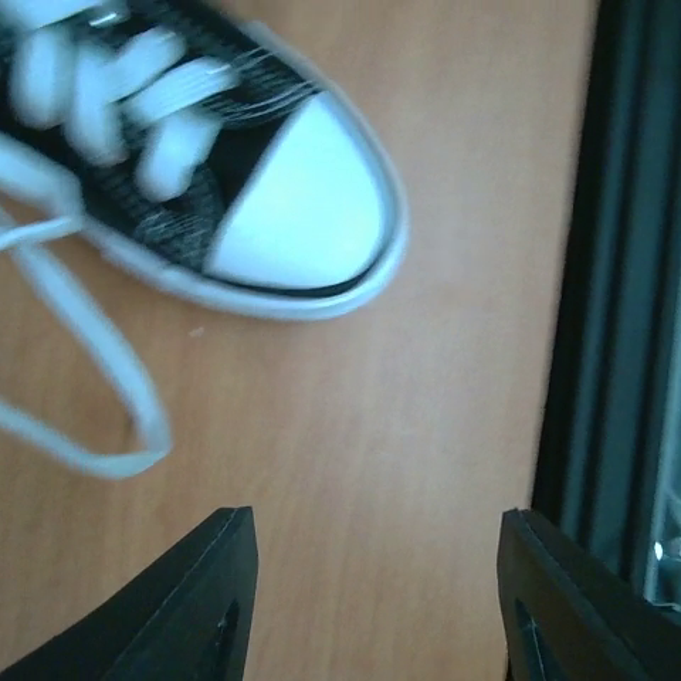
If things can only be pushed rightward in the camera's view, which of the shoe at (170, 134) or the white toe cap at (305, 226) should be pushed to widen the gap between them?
the white toe cap

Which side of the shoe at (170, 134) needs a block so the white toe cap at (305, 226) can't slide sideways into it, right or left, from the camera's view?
right

